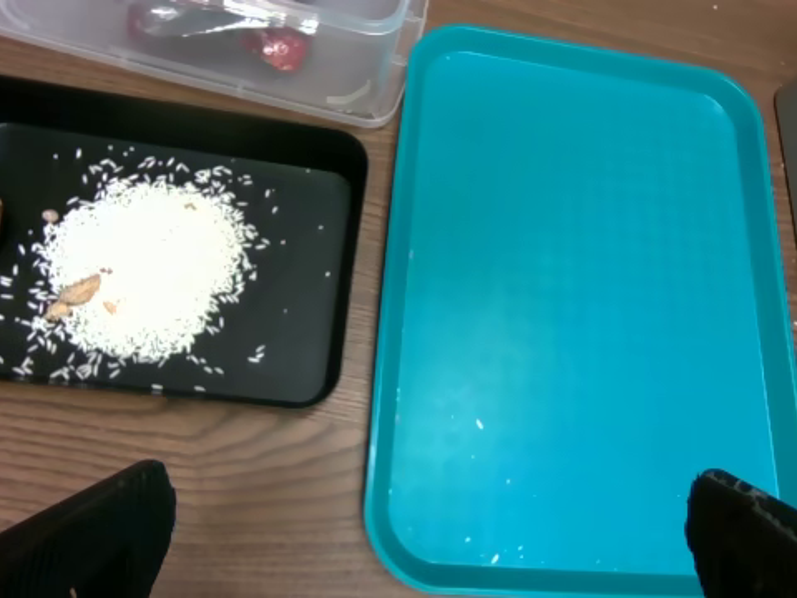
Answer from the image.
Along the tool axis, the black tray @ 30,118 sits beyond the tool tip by 30 centimetres.
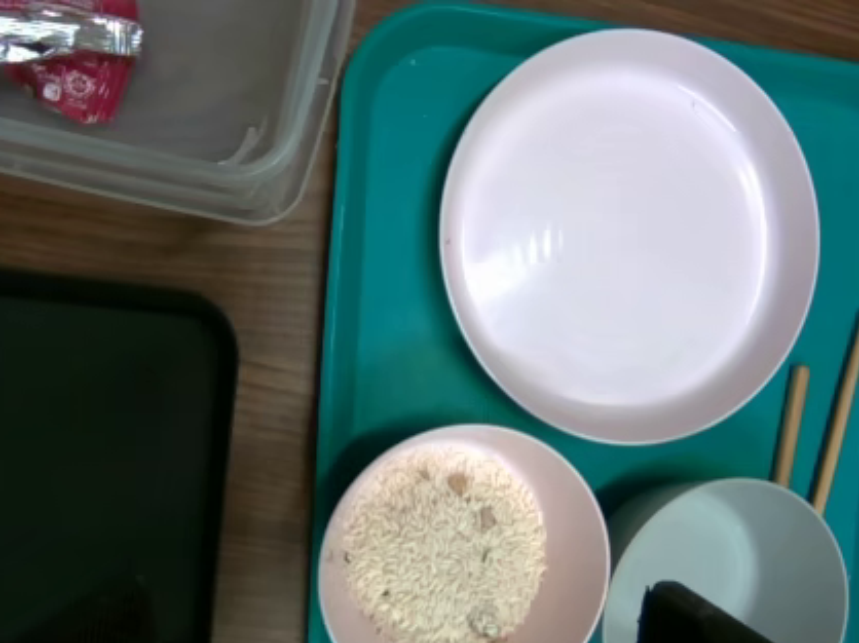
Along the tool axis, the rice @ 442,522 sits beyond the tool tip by 17 centimetres.
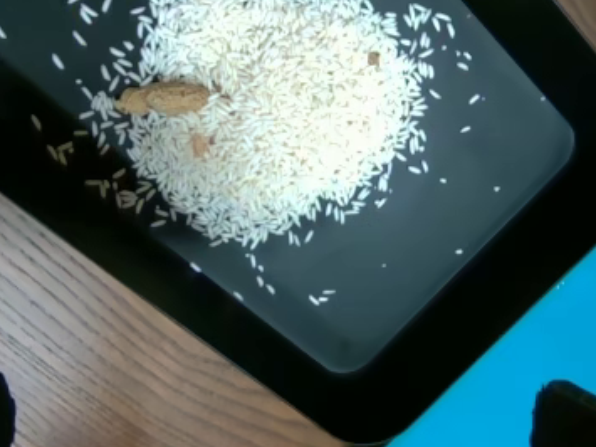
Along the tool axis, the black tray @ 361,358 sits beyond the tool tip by 14 centimetres.
